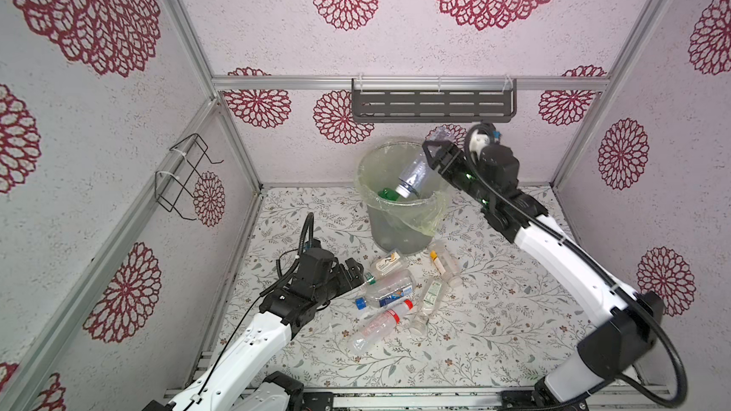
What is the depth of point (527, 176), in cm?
126.5
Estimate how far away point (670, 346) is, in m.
0.385
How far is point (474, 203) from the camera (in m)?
1.188
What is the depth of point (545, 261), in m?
0.520
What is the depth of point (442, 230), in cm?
110.0
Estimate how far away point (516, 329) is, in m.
0.880
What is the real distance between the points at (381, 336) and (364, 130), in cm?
67.3
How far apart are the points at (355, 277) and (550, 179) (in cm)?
94.2
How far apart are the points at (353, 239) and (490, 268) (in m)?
0.458
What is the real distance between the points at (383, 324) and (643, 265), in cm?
72.5
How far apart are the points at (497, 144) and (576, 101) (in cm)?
65.2
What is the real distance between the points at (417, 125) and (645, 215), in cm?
71.6
